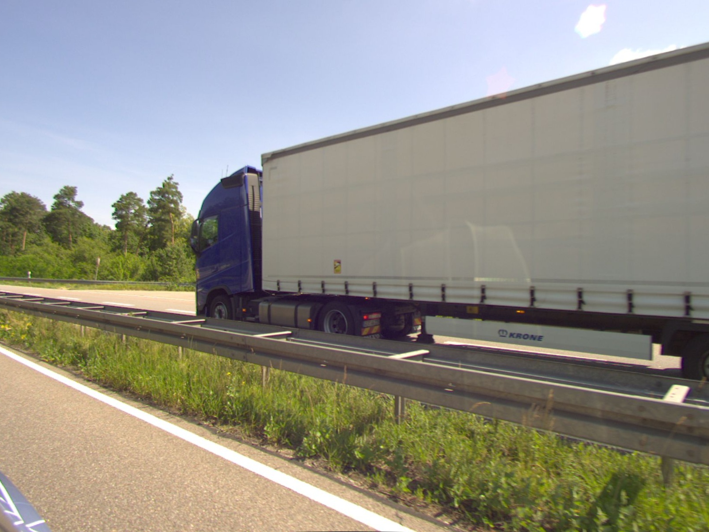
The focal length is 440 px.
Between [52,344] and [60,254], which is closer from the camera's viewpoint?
[52,344]

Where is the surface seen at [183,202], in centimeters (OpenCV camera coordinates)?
(-2954, -1063, 7601)

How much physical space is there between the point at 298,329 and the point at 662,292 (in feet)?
20.7

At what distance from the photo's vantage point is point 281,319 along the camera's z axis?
931 cm

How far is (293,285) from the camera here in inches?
361

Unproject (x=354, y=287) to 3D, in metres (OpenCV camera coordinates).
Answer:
(0.00, 0.38, 8.04)

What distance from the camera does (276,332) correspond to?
933 centimetres

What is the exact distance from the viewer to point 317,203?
10.0 m

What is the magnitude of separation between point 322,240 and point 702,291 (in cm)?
692

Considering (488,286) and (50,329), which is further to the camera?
(50,329)

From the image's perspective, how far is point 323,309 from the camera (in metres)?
9.27

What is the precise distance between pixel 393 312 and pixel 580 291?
4.24 m

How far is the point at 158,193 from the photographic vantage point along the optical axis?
247 ft

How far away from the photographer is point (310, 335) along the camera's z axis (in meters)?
8.72

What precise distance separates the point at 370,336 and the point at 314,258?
2.64m

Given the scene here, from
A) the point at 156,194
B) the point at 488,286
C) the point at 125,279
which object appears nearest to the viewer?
the point at 488,286

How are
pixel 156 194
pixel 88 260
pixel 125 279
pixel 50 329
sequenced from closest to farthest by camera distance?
pixel 50 329, pixel 125 279, pixel 88 260, pixel 156 194

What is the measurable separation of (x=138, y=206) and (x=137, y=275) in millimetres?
46863

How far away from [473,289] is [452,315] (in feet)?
6.56

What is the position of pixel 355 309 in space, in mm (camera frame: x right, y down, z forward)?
(13, 968, 10093)

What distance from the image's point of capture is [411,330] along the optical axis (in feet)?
25.2

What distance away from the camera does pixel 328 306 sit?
374 inches

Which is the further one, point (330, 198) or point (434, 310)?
point (330, 198)
